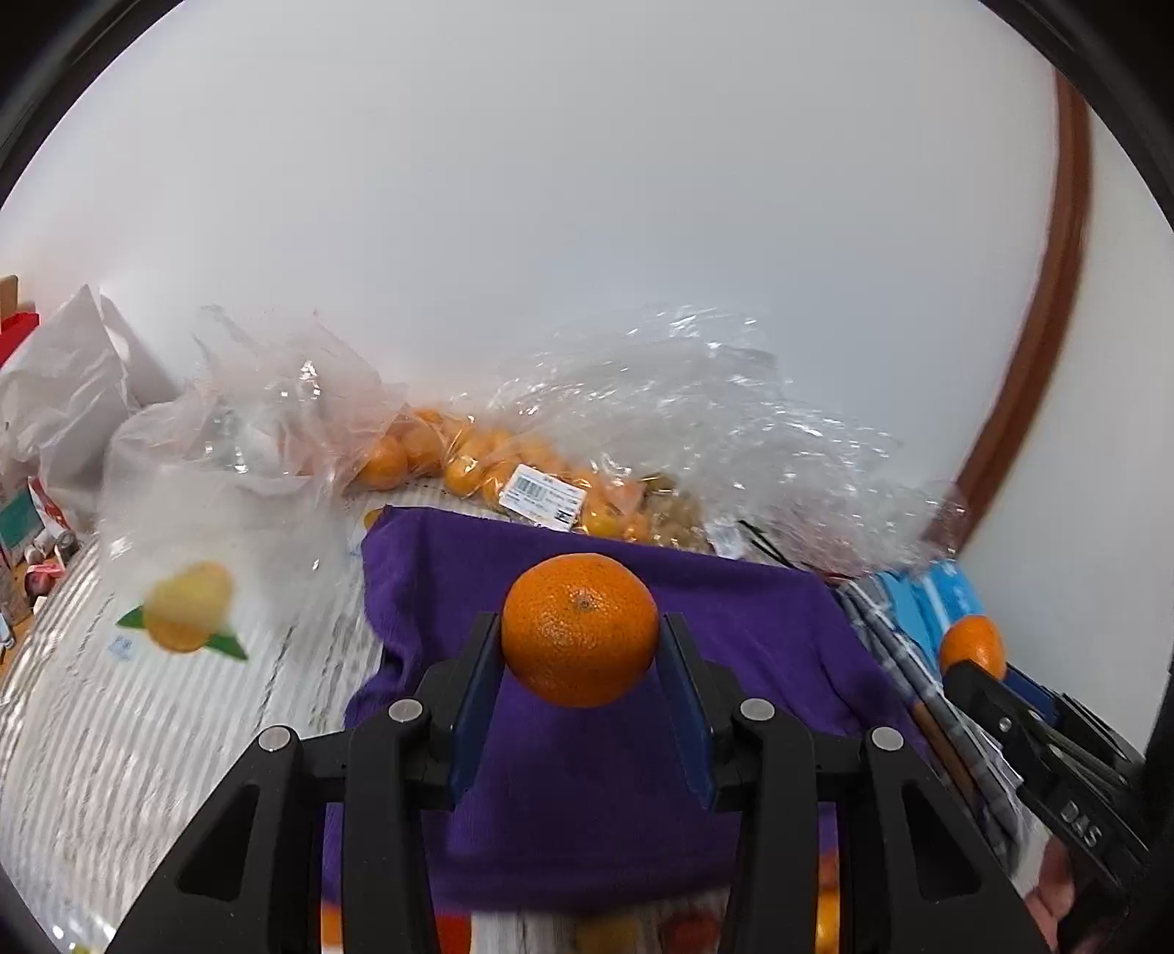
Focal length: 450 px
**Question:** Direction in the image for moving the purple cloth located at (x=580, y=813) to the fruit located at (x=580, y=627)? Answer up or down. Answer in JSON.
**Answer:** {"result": "up"}

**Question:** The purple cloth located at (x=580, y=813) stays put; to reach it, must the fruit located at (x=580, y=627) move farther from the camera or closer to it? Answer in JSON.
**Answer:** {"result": "farther"}

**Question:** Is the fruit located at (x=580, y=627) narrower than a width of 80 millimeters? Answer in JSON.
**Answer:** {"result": true}

